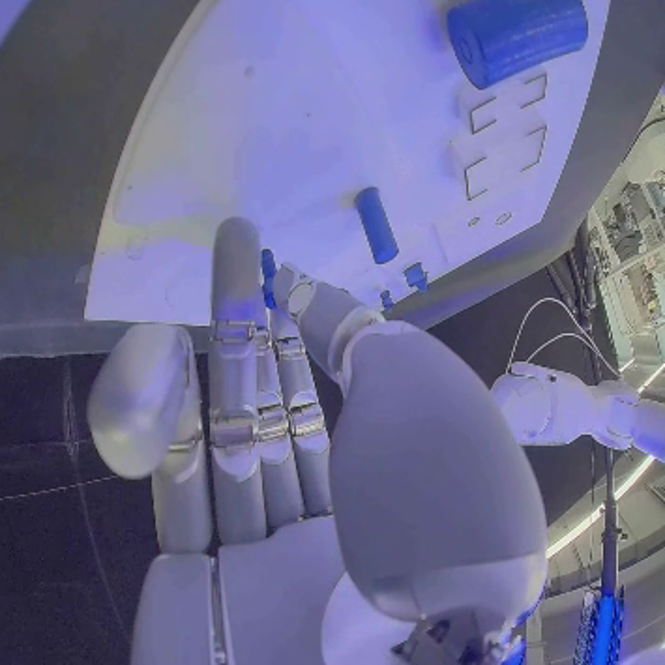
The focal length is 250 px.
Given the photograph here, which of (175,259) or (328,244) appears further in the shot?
(328,244)

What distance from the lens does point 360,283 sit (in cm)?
29.9

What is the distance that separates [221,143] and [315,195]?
70 mm

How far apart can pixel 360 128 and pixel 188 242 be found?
4.73 inches

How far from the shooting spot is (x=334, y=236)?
0.208 m

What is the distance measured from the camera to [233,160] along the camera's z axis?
11.7 cm

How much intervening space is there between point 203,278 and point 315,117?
0.130 m

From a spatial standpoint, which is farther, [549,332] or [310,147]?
[549,332]

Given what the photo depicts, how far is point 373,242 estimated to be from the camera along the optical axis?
14.9 cm

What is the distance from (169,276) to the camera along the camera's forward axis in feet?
0.544

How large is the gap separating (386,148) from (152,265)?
0.165 metres

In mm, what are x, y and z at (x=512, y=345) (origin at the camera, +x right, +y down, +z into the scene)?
(556, 21, 662)

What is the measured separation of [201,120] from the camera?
0.092 metres

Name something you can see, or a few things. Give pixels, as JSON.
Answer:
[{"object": "small blue peg", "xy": [268, 272]}]

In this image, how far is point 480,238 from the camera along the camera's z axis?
286mm

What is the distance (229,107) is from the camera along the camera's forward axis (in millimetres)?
93

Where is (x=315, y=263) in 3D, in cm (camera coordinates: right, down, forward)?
(-1.6, -5.2, 23.2)

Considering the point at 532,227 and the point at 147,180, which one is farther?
the point at 532,227
